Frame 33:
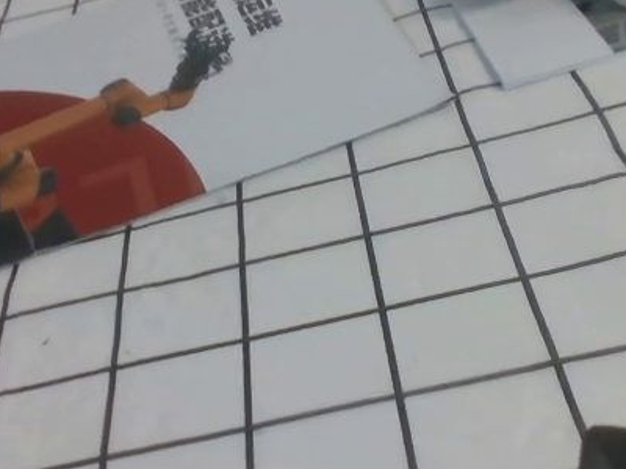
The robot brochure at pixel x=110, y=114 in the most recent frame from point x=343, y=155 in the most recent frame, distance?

12.9 cm

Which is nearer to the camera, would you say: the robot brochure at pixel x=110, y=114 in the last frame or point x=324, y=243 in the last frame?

Point x=324, y=243 in the last frame

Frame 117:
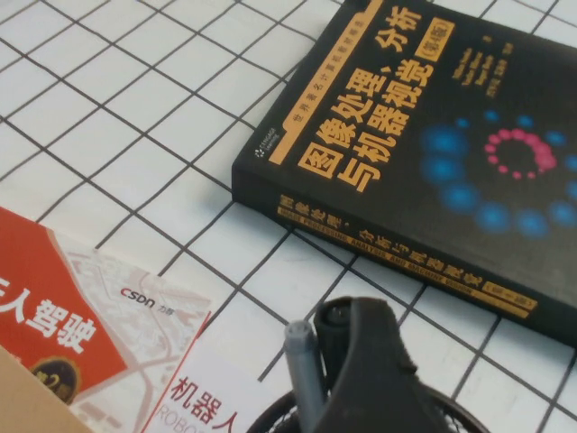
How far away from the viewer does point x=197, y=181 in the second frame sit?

31.1 cm

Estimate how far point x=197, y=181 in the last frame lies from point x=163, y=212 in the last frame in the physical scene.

2.8 cm

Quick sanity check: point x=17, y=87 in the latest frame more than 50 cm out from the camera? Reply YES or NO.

NO

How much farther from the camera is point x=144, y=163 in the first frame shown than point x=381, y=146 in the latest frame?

13.4 cm

